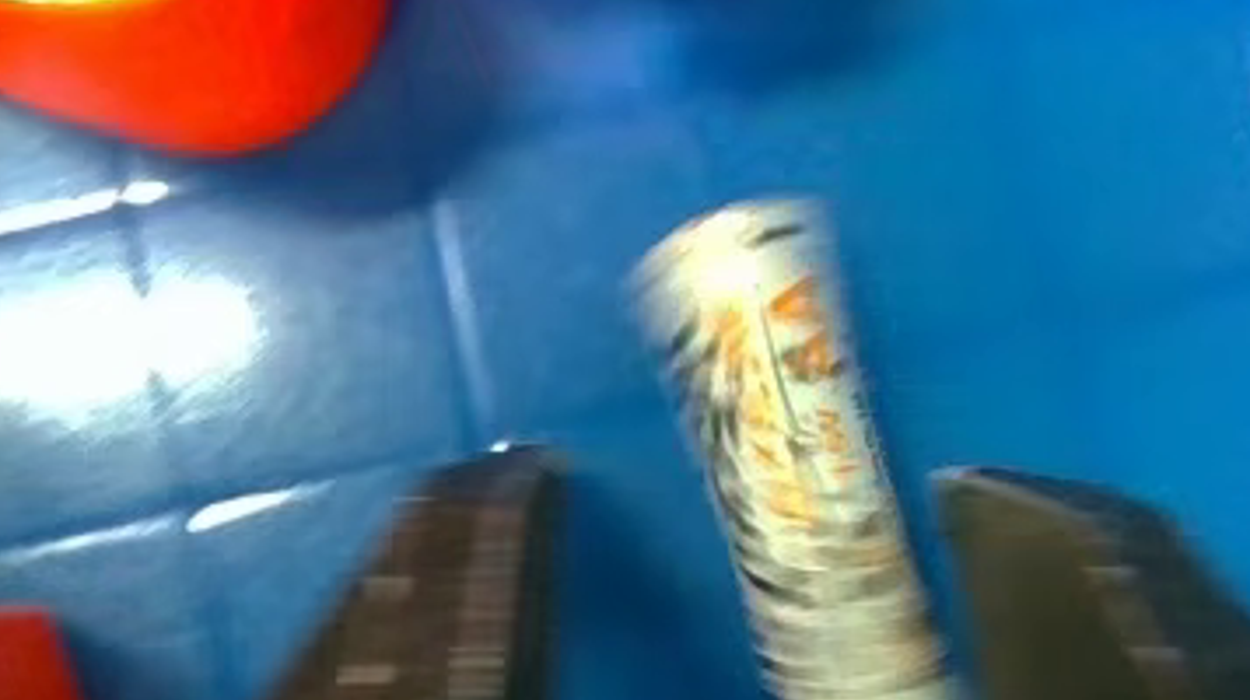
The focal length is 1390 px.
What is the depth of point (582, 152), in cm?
11.7
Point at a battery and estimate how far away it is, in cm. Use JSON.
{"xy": [737, 295], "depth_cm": 10.8}
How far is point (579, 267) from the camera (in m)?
0.115
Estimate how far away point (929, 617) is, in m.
0.111
